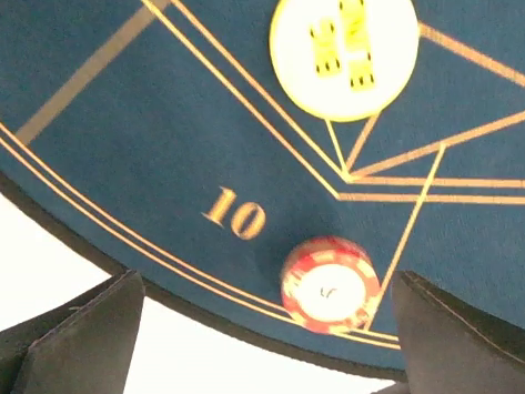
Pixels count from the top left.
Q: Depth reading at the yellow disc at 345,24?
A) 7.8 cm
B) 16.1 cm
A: B)
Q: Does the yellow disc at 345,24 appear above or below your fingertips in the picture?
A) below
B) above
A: B)
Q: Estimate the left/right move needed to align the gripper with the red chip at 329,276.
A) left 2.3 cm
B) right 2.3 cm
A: B)
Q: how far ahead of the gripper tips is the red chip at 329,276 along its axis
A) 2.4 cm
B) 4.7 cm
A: A)
